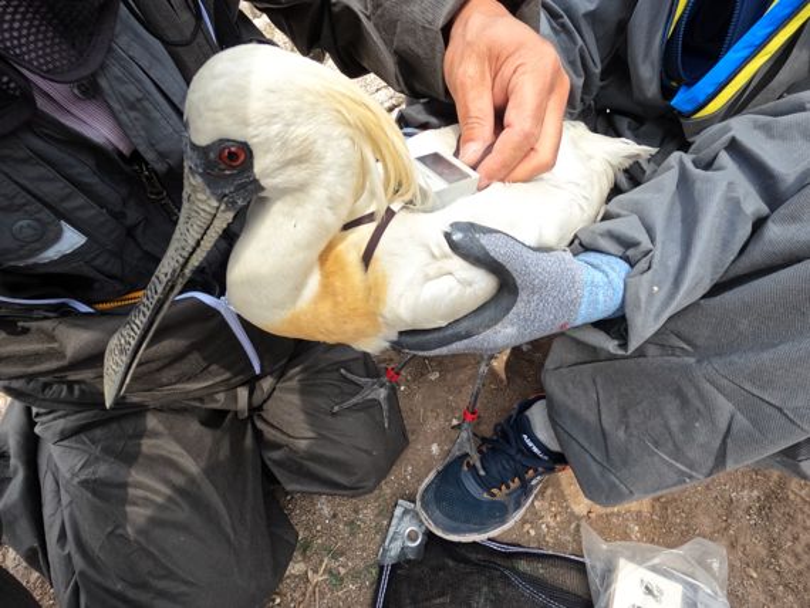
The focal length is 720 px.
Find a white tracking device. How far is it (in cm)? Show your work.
Pixel: (445, 176)
Opposite edges: (414, 159), (475, 191)
Size in the image = √((475 - 414)² + (191 - 159)²) = 69 px
True size ≈ 6.0 cm
Depth = focal length · true size / size in the image = 720 · 6.0 / 69 = 62.6 cm
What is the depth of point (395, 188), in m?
0.597
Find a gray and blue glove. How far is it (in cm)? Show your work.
Pixel: (525, 294)
Opposite edges: (394, 343), (630, 269)
Size in the image = √((630 - 394)² + (343 - 269)²) = 247 px
True size ≈ 20.7 cm
Depth = focal length · true size / size in the image = 720 · 20.7 / 247 = 60.3 cm
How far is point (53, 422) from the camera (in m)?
0.753
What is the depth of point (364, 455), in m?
0.843
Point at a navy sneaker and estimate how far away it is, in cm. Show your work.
Pixel: (490, 490)
Opposite edges: (432, 530), (544, 405)
Size in the image = √((544 - 432)² + (530 - 405)²) = 168 px
True size ≈ 19.4 cm
Depth = focal length · true size / size in the image = 720 · 19.4 / 168 = 83.1 cm
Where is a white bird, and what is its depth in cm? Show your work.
Pixel: (331, 185)
Opposite edges: (182, 210), (604, 202)
Size in the image = √((604 - 182)² + (210 - 202)²) = 422 px
True size ≈ 34.3 cm
Depth = focal length · true size / size in the image = 720 · 34.3 / 422 = 58.5 cm
